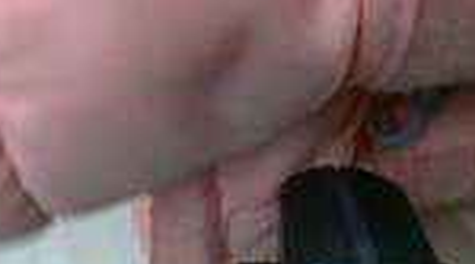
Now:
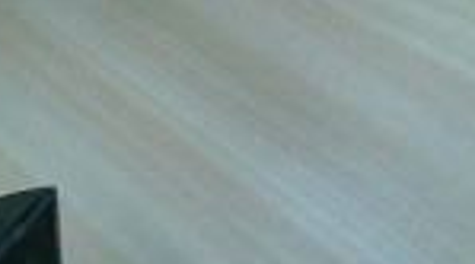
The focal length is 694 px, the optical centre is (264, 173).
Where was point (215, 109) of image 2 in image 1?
out of view
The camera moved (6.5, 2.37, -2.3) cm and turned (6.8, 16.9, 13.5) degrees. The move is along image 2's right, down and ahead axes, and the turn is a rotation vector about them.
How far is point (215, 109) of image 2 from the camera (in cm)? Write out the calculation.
In image 1: out of view, so can't triangulate
Estimated depth ≈ 15.8 cm
